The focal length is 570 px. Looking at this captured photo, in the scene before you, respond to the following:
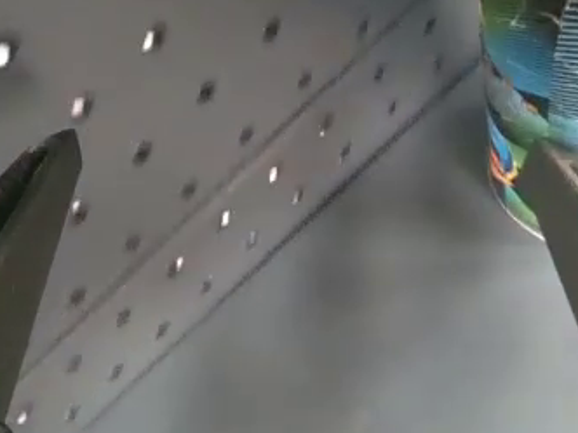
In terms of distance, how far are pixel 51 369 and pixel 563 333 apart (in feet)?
0.562

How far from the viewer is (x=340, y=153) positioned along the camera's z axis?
228 mm

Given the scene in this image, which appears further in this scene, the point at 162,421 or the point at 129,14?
the point at 162,421

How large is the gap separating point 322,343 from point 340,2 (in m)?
0.121

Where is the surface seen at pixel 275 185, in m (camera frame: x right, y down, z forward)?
(-0.005, -0.012, 0.210)

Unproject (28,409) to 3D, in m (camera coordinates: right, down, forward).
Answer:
(-0.094, 0.070, 0.204)

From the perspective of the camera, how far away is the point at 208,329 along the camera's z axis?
9.29 inches

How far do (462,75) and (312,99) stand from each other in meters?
0.081

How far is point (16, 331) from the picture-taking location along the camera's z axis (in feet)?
0.315

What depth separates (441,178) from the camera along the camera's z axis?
0.225 meters

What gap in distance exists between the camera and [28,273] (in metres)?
0.100

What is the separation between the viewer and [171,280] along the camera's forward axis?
20.9 centimetres

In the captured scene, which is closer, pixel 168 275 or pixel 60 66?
pixel 60 66

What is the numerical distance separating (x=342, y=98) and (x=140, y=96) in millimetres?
80

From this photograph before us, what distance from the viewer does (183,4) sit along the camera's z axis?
0.137 m

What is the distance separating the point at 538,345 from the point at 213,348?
0.119 m

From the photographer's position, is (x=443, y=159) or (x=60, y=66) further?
(x=443, y=159)

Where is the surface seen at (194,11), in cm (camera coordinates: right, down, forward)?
(-2.4, -5.2, 14.1)

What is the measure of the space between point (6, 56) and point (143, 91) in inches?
1.46

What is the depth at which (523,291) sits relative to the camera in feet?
0.647

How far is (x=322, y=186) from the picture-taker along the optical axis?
0.230 meters
